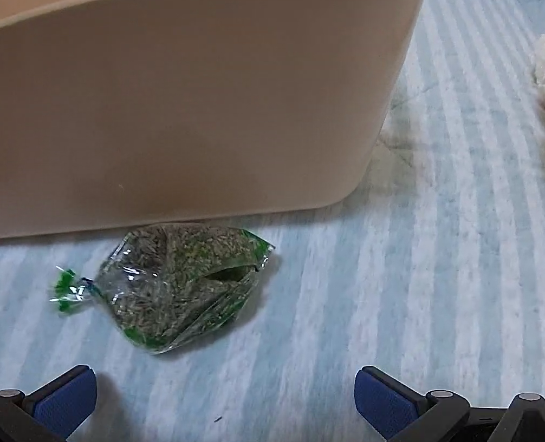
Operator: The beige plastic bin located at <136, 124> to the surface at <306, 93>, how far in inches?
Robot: Approximately 2.2 in.
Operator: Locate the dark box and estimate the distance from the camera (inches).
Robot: Not in frame.
